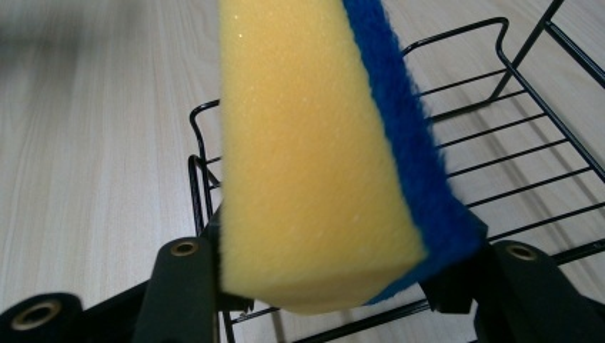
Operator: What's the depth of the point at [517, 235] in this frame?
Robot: 17.3 cm
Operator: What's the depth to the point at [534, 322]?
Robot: 5.2 cm
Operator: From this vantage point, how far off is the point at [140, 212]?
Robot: 20.9 cm
